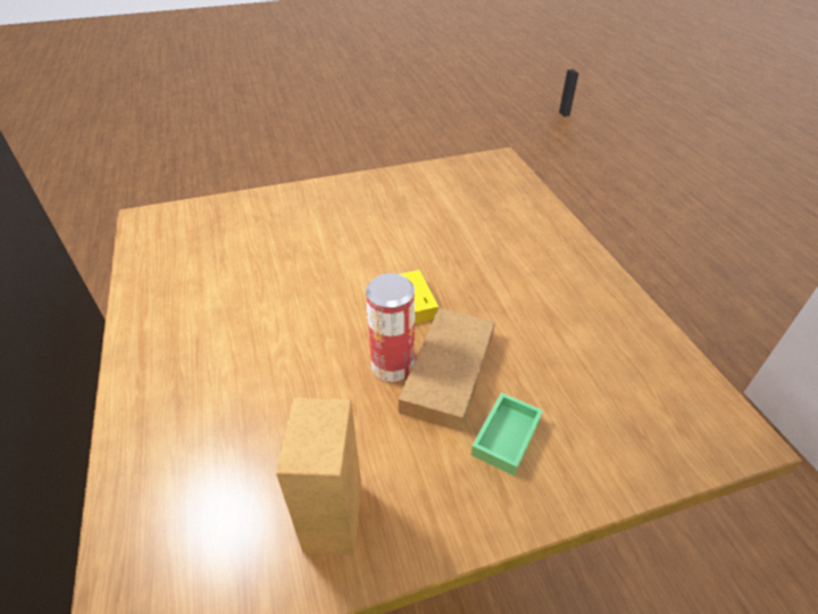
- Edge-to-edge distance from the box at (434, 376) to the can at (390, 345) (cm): 0.4
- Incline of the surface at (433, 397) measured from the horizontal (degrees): 0
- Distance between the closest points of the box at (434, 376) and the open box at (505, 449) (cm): 2.1
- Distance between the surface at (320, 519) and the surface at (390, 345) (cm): 20.9
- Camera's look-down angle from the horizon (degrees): 44
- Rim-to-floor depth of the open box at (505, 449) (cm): 1.5
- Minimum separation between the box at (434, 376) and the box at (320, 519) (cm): 9.7
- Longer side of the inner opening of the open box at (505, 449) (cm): 7.1
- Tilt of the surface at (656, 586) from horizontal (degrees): 0
